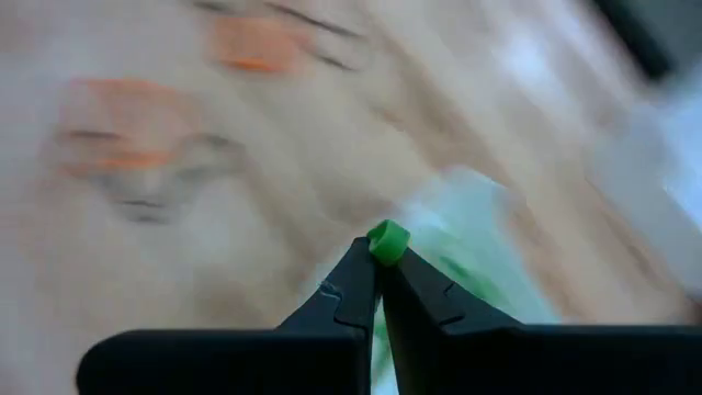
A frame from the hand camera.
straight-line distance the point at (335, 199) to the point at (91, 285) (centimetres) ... 17.4
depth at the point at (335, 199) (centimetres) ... 28.0
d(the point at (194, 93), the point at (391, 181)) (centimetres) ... 16.5
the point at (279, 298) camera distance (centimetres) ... 25.8
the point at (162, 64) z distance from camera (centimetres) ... 26.5
